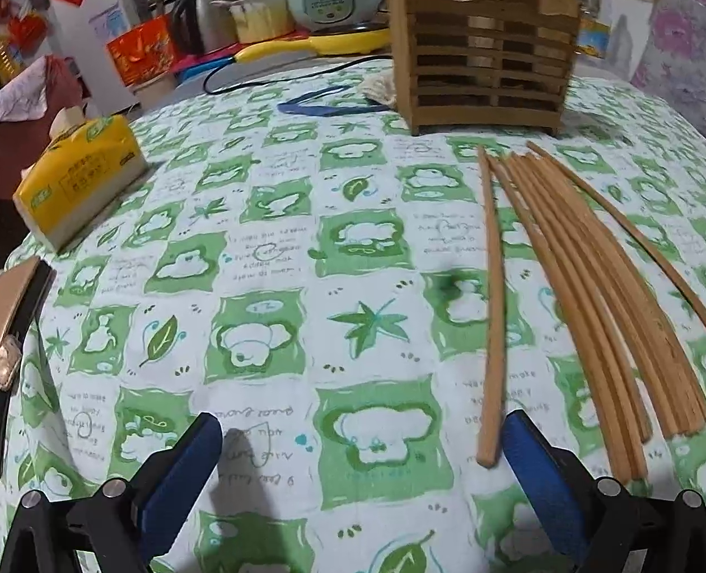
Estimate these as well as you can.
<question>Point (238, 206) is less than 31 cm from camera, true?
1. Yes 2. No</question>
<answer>1. Yes</answer>
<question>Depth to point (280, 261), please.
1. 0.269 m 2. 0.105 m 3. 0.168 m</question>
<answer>3. 0.168 m</answer>
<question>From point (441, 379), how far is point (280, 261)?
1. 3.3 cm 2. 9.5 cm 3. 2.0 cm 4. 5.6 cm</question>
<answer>2. 9.5 cm</answer>
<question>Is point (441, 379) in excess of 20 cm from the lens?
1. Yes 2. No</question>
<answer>2. No</answer>
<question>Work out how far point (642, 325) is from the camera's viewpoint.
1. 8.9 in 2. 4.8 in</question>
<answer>2. 4.8 in</answer>
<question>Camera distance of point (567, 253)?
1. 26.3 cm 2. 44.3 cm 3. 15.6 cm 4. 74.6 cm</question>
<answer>3. 15.6 cm</answer>
